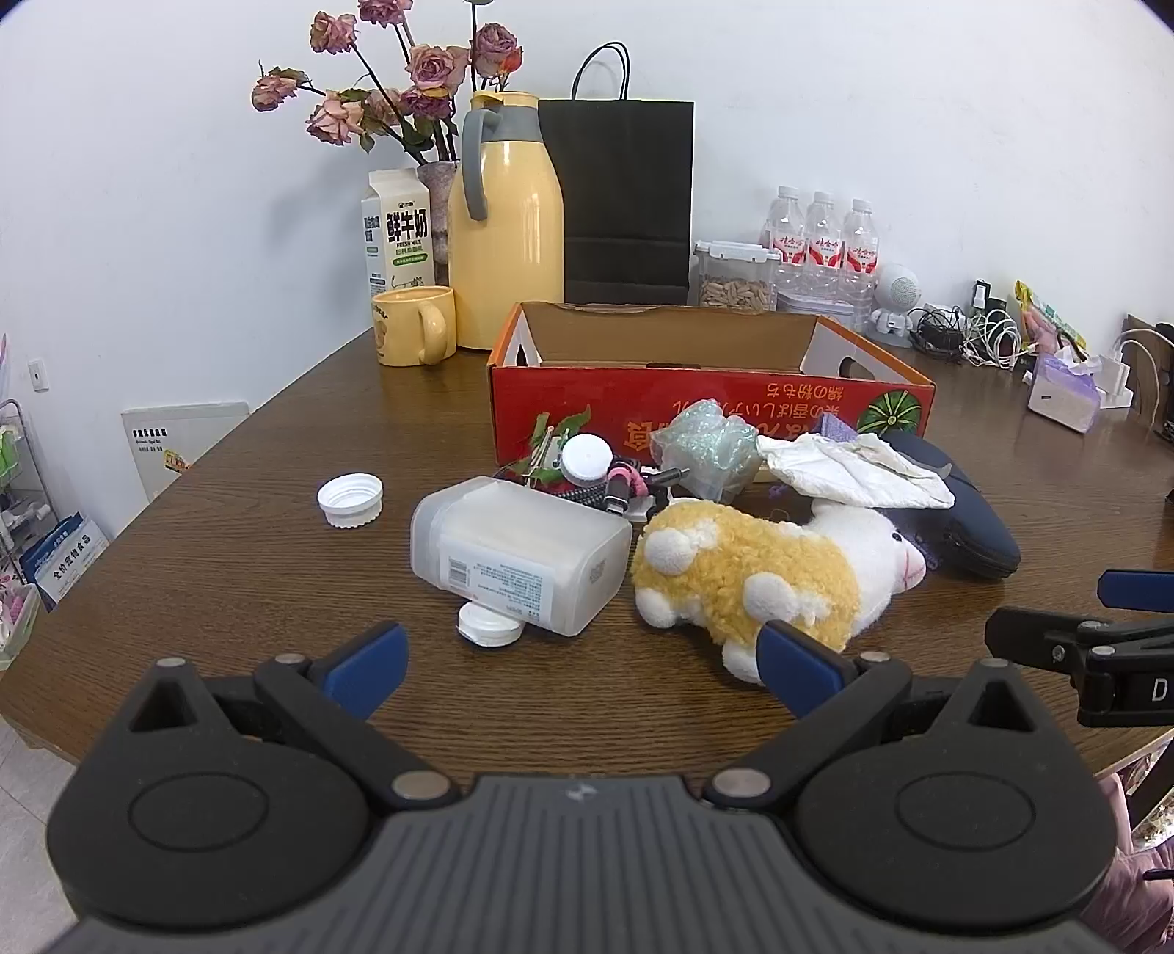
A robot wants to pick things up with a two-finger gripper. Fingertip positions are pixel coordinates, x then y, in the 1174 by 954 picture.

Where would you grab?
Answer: [[306, 520], [400, 496]]

